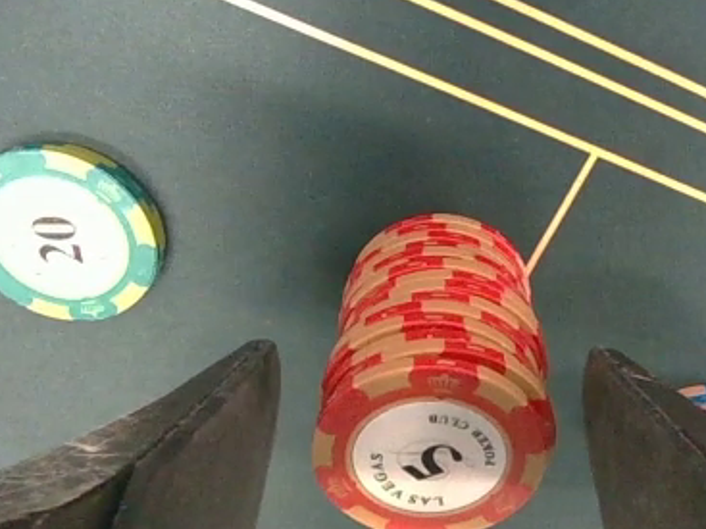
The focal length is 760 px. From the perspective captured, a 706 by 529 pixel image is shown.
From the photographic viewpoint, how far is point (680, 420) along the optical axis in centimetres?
9.7

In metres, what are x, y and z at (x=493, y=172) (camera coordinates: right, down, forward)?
(0.029, -0.019, 0.152)

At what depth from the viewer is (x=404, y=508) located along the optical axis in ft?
0.436

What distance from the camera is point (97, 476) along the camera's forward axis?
8.3cm

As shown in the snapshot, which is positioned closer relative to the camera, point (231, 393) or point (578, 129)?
point (231, 393)

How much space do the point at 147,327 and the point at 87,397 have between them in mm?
28

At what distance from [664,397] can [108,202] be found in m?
0.110

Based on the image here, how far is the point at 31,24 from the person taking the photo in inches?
5.74

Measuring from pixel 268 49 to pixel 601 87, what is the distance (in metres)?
0.063

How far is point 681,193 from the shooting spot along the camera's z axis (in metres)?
0.150

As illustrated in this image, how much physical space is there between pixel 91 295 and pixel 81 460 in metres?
0.084

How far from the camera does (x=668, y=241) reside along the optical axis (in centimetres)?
15.6

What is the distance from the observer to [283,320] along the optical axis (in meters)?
0.176

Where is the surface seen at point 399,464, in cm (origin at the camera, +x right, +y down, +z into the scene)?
(0.8, 3.4, 12.8)

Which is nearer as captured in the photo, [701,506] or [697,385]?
[701,506]

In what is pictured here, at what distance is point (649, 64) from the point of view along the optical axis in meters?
0.137

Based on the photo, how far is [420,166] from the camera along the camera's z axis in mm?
153

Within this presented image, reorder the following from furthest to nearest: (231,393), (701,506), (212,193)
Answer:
(212,193) > (231,393) > (701,506)

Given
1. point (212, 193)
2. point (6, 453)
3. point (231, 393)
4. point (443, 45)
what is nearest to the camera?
point (231, 393)

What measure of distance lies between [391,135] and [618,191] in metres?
0.048

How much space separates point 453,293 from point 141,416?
0.055 m

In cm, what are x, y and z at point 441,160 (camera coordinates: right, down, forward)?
(1.8, -2.1, 15.2)
